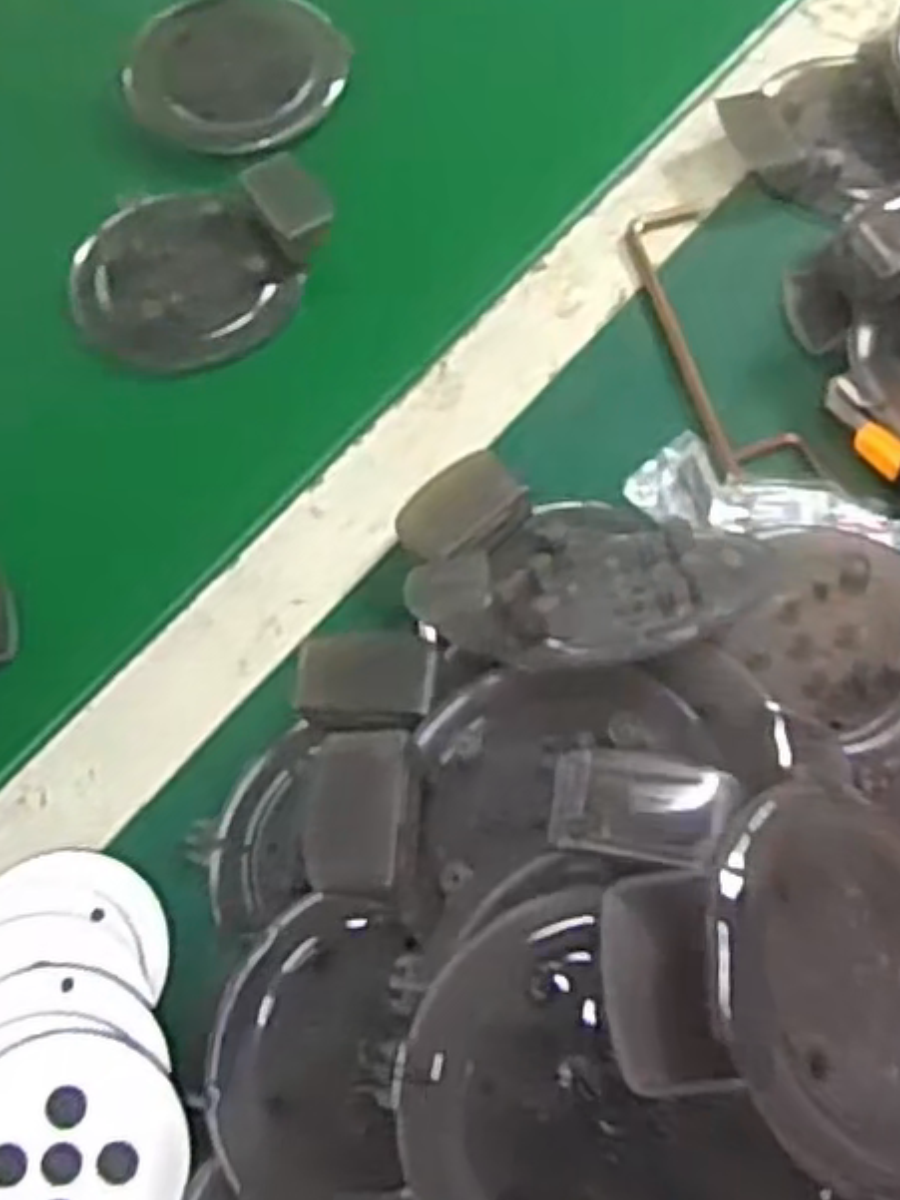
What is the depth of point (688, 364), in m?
0.436
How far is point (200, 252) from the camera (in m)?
0.450
